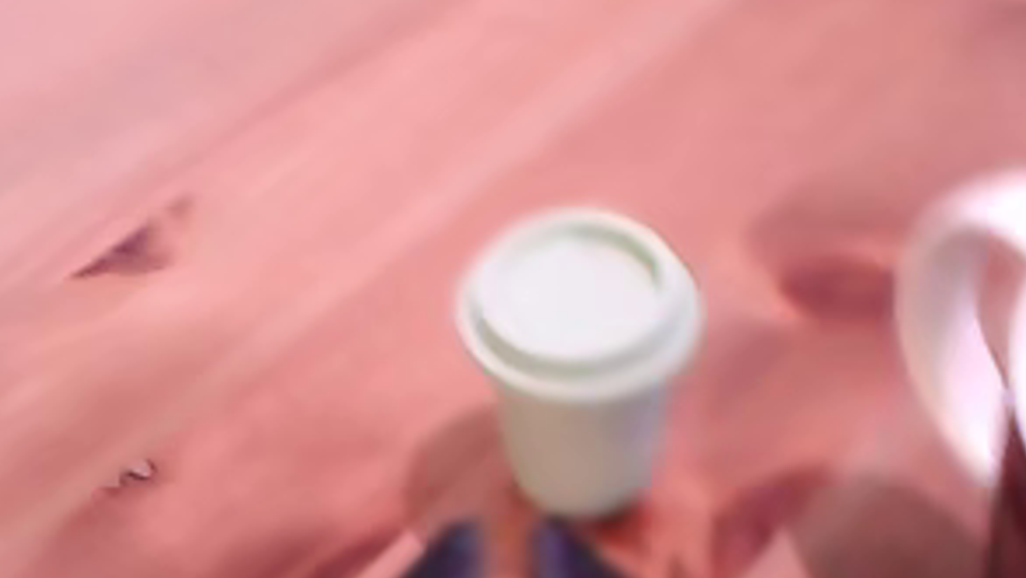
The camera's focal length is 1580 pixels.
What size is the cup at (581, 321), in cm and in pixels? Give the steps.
Real size ≈ 4.8 cm
Opposite edges: (542, 218), (646, 489)
Size in pixels = sqrt((646 - 542)^2 + (489 - 218)^2) = 290 px
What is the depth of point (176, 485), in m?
0.268
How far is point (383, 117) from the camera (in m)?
0.338
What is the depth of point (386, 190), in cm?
32.1
